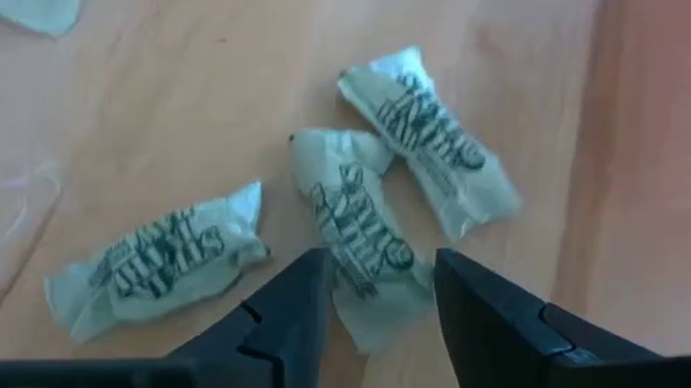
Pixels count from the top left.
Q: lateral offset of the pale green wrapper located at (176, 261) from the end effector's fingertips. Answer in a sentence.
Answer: It's 51 mm to the left.
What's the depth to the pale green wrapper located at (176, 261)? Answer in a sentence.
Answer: I'd estimate 102 mm.
